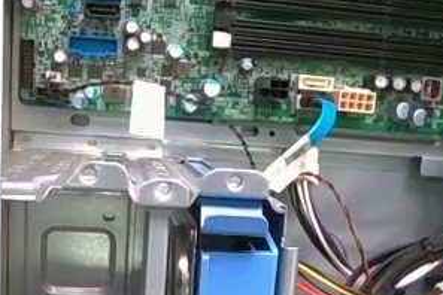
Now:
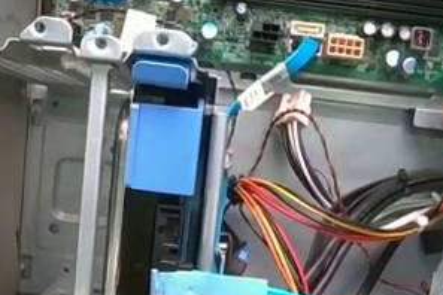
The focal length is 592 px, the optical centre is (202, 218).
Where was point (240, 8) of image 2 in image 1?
[246, 63]
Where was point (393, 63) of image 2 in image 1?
[403, 115]
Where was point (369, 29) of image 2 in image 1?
[380, 82]
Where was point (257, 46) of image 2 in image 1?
[263, 102]
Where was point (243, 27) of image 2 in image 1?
[246, 81]
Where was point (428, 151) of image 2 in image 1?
[433, 196]
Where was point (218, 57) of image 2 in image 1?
[219, 114]
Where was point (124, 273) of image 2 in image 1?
out of view
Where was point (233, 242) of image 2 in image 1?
out of view
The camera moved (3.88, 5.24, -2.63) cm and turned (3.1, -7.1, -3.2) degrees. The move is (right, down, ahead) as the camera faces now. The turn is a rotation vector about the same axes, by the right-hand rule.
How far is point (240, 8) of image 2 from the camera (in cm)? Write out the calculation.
Same point in image 1: (246, 63)
Lens distortion: small
Without the rotation = (246, 63) rotated by (-3.1, 7.1, 3.2) degrees = (328, 99)
Disparity in y = 99 - 8 = 91 px
Pixels from centre = 99 - 218 = -119 px
Depth = (focal length · move down - pixels from centre · move ahead) / disparity = (592 · 5.24 - (-119) · (-2.63)) / 91 = (3102.08 - 312.97) / 91 = 2789.11 / 91 = 30.6 cm
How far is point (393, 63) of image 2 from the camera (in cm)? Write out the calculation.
Same point in image 1: (403, 115)
Lens distortion: small
Without the rotation = (403, 115) rotated by (-3.1, 7.1, 3.2) degrees = (492, 157)
Disparity in x = 492 - 393 = 99 px
Pixels from centre = 492 - 202 = 290 px
Depth = (focal length · move right - pixels from centre · move ahead) / disparity = (592 · 3.88 - 290 · (-2.63)) / 99 = (2296.96 - (-762.7)) / 99 = 3059.66 / 99 = 30.9 cm
